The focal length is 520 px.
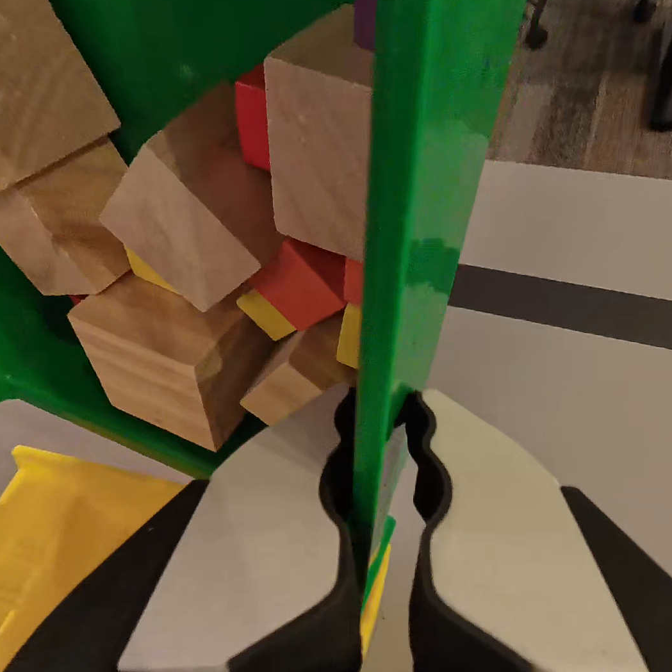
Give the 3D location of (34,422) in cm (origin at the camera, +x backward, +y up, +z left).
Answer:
(-43.2, -7.6, 23.8)

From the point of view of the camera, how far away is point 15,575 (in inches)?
11.18

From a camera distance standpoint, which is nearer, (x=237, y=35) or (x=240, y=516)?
(x=240, y=516)

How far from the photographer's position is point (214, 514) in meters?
0.084

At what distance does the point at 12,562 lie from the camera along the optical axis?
0.283m

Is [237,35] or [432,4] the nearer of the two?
[432,4]

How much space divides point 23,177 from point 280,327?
0.267 feet

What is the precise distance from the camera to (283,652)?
60 millimetres

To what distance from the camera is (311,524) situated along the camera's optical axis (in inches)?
3.15

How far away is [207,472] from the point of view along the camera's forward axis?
190mm

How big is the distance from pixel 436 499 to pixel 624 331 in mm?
361

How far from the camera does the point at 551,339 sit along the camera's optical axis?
15.43 inches

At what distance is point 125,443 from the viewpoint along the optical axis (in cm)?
20.7

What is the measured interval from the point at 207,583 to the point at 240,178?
106mm

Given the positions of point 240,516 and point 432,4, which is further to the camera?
point 240,516

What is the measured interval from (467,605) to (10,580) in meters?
0.310

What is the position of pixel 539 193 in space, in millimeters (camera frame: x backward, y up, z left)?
(-493, 123, -192)
